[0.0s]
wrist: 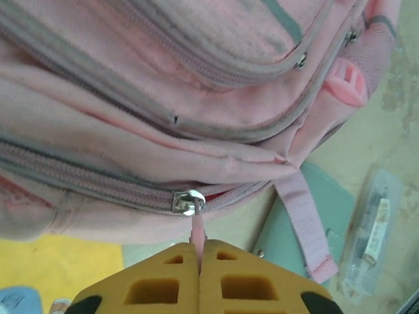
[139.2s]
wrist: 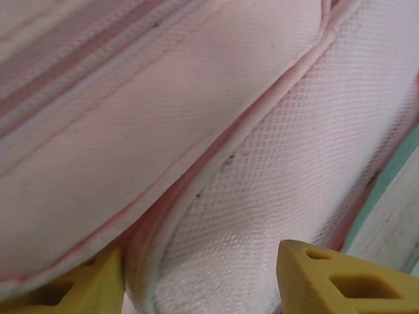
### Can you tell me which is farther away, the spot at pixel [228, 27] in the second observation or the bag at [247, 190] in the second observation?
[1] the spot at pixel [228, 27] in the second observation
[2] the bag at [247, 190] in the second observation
[2]

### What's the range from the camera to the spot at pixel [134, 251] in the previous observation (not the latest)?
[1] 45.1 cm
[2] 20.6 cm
[2]

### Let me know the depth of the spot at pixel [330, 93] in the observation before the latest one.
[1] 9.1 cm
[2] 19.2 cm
[2]

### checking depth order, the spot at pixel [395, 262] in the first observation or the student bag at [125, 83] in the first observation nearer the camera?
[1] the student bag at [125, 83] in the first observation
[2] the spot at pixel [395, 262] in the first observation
[1]

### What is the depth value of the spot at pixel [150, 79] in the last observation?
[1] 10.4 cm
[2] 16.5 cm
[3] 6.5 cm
[3]

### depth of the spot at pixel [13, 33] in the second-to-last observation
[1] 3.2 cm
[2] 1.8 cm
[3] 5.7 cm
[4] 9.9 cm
[4]

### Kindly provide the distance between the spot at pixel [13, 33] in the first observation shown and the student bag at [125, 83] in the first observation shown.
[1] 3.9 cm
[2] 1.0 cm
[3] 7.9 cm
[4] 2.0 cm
[1]

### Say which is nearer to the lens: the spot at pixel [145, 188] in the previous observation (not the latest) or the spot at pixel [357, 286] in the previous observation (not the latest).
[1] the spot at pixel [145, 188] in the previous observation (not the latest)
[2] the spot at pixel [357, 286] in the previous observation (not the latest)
[1]

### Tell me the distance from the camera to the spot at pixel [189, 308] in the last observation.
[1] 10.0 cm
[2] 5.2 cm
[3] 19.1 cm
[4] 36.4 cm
[1]

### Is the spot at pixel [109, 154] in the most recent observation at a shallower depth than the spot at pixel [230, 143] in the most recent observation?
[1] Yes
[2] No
[1]

